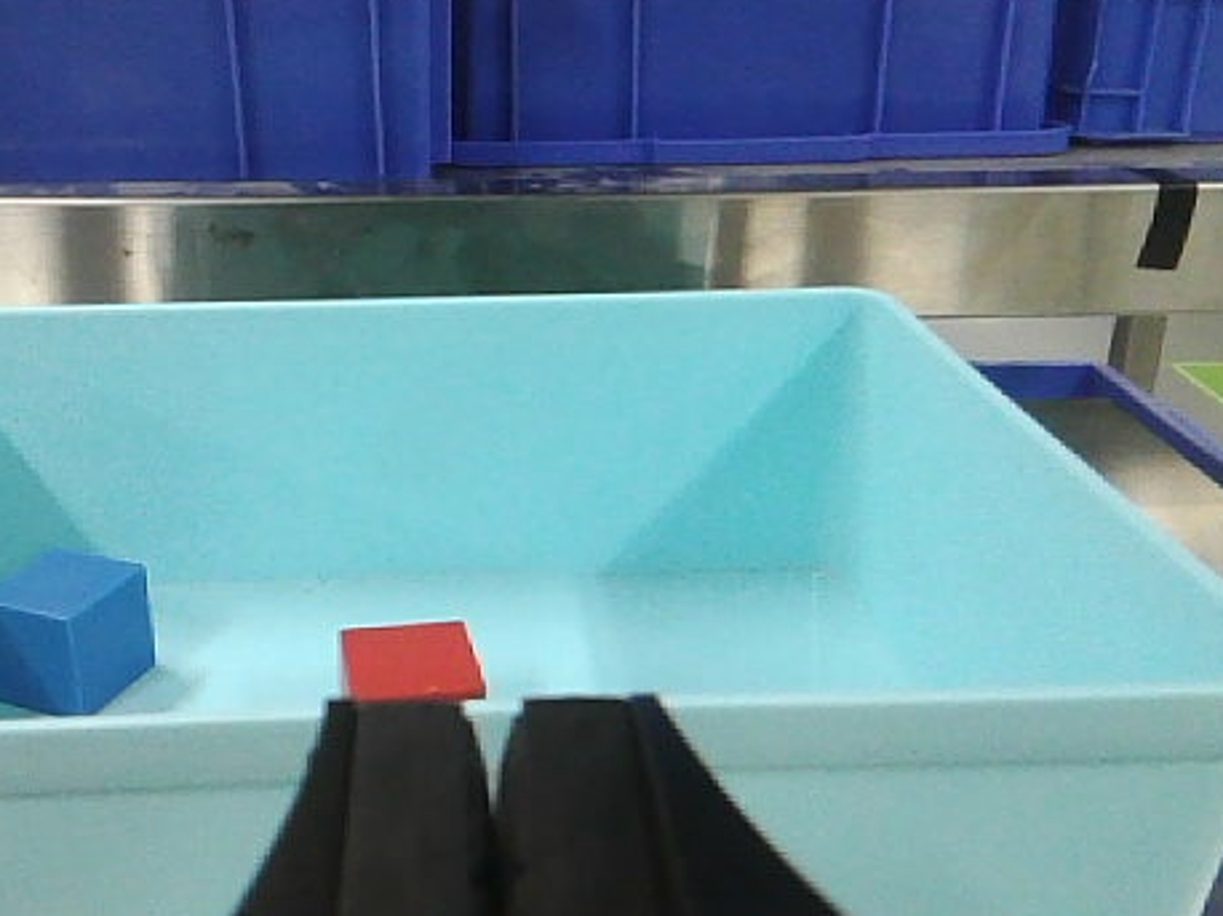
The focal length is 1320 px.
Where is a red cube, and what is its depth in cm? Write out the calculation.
Location: (412, 663)
Edge pixels: (343, 660), (479, 660)
Size in pixels = 479 - 343 = 136 px
True size ~ 3.6 cm
Distance = focal length * true size / size in pixels = 1320 * 3.6 / 136 = 34.9 cm
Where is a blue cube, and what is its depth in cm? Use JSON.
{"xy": [65, 628], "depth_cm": 36.4}
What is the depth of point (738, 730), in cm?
21.9
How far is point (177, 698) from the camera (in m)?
0.386
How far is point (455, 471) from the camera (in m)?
0.440
